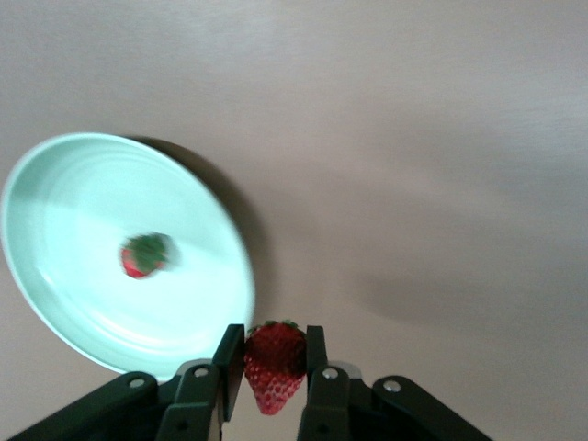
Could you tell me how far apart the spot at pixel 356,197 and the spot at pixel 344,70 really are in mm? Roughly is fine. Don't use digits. Seventy-seven millimetres
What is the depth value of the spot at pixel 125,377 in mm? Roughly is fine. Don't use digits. One hundred eleven millimetres
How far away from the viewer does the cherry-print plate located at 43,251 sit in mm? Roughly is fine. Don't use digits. Not in frame
